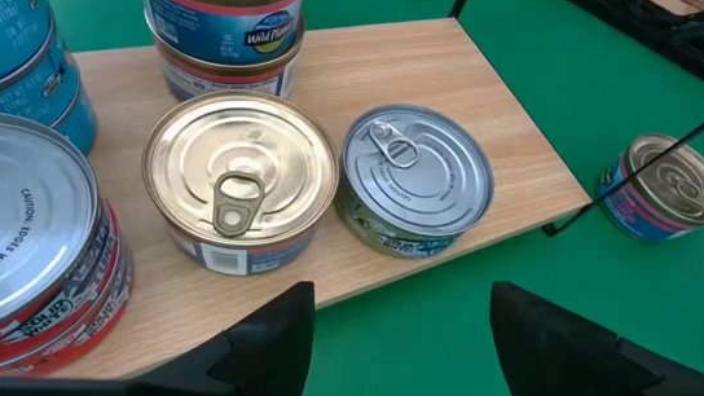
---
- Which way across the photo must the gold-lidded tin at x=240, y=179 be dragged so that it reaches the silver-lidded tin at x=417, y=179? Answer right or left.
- right
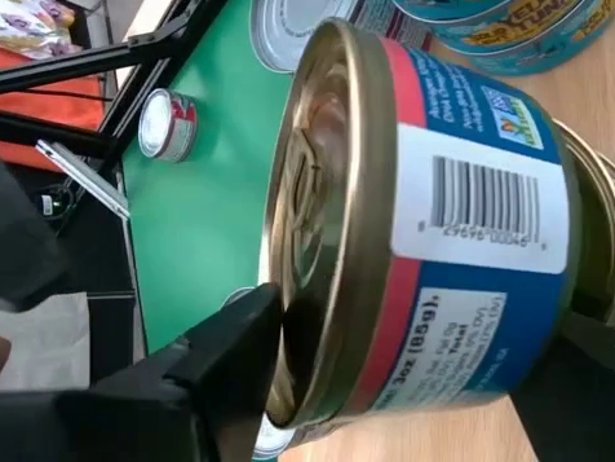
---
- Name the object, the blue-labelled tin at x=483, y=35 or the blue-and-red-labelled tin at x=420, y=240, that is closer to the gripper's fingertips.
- the blue-and-red-labelled tin
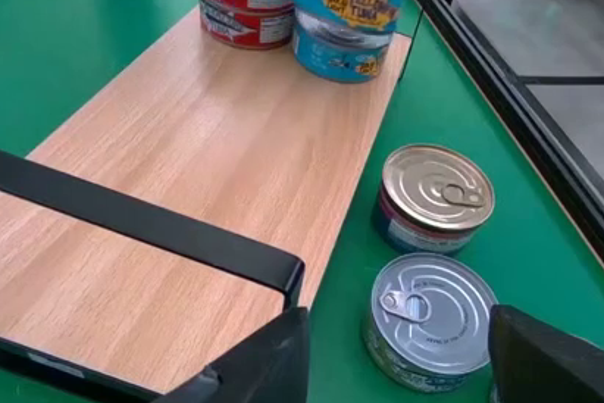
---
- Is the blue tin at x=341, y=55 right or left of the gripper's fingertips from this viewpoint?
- left
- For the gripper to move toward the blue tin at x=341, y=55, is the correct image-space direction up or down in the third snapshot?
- up
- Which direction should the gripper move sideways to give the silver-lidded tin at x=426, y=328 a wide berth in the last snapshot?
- left
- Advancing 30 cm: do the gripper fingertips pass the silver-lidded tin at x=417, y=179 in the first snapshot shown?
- yes
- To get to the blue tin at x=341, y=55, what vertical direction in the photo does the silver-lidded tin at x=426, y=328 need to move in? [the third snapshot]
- up
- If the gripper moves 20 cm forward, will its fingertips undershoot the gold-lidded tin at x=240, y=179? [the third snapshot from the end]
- no
